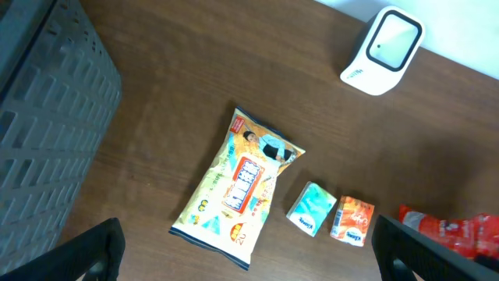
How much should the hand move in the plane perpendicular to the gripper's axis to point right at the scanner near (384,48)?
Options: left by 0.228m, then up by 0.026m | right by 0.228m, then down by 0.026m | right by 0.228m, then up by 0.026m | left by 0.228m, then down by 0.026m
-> right by 0.228m, then up by 0.026m
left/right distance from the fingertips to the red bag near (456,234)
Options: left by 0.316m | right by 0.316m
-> right by 0.316m
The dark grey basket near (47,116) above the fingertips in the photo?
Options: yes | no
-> yes
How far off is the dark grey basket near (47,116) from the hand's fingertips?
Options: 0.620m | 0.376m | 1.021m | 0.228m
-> 0.228m
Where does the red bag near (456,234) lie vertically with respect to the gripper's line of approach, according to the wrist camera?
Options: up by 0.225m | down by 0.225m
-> down by 0.225m
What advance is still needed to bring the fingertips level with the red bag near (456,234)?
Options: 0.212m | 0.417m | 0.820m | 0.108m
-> 0.212m
